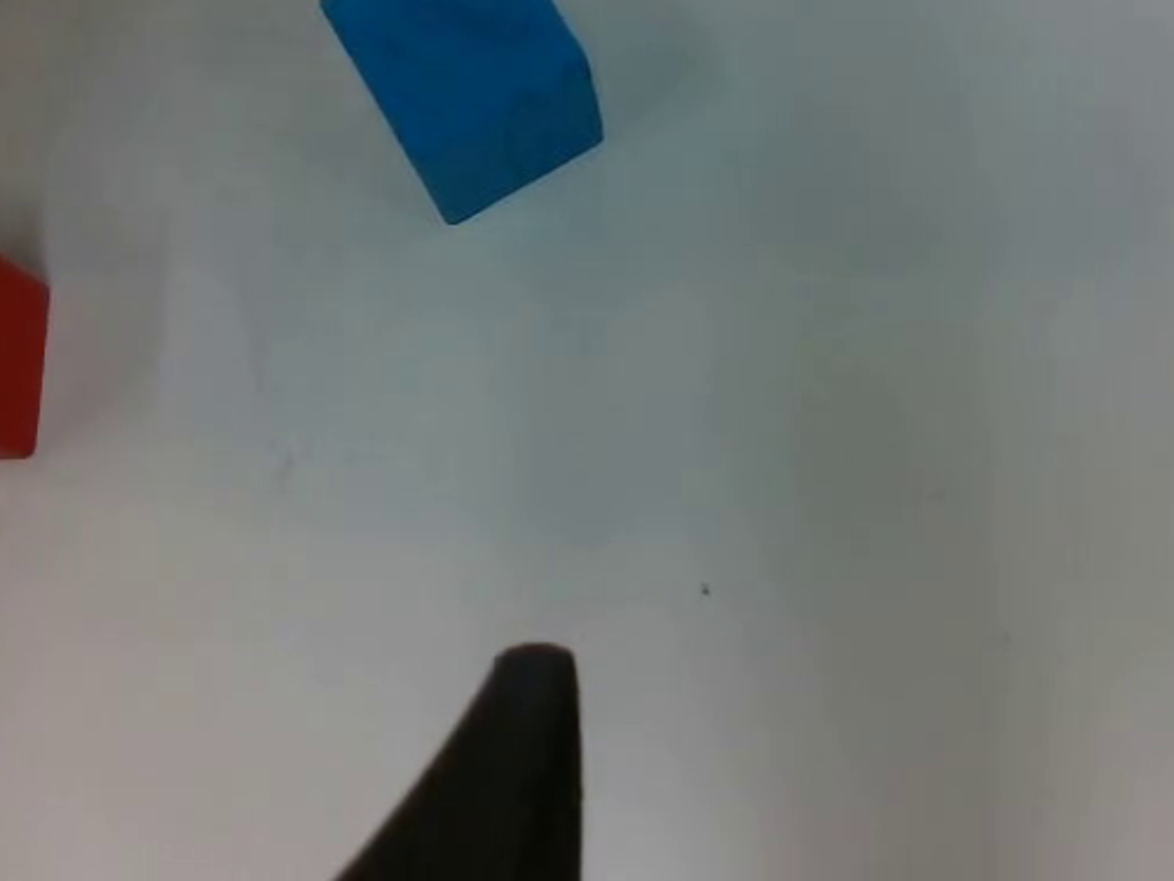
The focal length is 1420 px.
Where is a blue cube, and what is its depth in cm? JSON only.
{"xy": [469, 97], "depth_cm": 34.6}
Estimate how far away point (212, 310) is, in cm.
38.6
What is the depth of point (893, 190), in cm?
38.5
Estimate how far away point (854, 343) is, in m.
0.37
